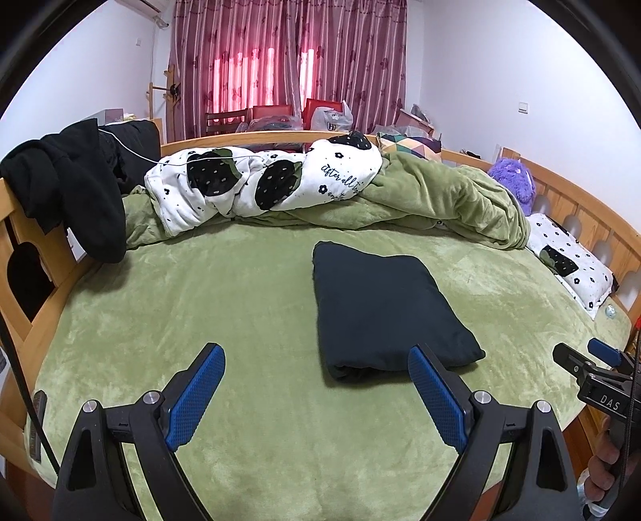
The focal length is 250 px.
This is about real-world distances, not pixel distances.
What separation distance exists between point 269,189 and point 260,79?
1.912 metres

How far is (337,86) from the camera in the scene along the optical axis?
5.956ft

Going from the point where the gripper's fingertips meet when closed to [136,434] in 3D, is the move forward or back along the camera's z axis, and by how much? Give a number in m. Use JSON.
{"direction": "back", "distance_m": 0.080}

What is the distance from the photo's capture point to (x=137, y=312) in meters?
0.416

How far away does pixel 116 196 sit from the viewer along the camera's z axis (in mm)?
420

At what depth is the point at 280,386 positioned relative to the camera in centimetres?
33.2

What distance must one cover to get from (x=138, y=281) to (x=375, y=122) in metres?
2.510

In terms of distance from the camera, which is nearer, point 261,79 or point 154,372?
point 154,372

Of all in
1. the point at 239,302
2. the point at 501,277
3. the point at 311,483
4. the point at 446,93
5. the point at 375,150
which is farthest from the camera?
the point at 446,93

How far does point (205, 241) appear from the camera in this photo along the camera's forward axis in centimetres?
65.3

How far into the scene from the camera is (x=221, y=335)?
40.1 centimetres

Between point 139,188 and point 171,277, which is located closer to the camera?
point 171,277

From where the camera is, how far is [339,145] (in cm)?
68.6

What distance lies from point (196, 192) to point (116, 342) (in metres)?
0.444

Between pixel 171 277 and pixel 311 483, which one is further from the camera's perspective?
pixel 171 277

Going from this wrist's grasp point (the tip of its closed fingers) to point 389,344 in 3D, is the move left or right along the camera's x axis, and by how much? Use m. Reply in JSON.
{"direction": "right", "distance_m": 0.103}

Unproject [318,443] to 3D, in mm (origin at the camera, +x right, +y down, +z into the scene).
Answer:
(3, 211, 265)

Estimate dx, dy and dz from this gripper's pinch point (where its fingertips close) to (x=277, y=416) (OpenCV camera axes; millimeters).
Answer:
(-52, 152, 163)

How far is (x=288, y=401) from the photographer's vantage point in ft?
1.031

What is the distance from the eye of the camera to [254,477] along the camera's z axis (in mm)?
219

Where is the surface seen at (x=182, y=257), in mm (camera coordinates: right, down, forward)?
(-357, -56, 584)

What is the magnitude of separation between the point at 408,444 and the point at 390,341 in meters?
0.154

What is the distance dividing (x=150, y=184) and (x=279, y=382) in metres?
0.662

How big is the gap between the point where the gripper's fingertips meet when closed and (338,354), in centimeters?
20.6

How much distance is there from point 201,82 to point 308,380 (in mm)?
2551

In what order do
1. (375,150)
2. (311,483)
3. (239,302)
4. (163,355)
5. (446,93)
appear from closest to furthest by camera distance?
(311,483) < (163,355) < (239,302) < (375,150) < (446,93)

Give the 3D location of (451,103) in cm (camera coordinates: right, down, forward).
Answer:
(121.0, -156.8, 154.8)
